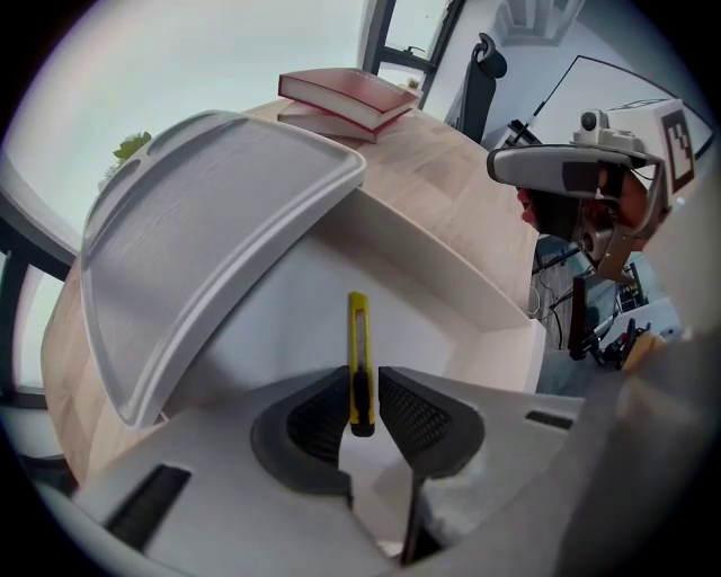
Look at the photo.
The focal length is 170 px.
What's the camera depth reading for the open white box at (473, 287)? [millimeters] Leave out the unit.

106

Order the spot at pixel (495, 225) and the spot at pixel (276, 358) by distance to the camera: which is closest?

spot at pixel (276, 358)

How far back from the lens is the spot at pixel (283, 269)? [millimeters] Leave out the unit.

125

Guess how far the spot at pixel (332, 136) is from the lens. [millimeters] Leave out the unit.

229

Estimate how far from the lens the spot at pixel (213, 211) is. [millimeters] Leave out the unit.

66

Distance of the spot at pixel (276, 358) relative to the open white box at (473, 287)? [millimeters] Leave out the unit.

146

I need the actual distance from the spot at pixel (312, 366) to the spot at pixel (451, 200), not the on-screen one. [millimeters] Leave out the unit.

269

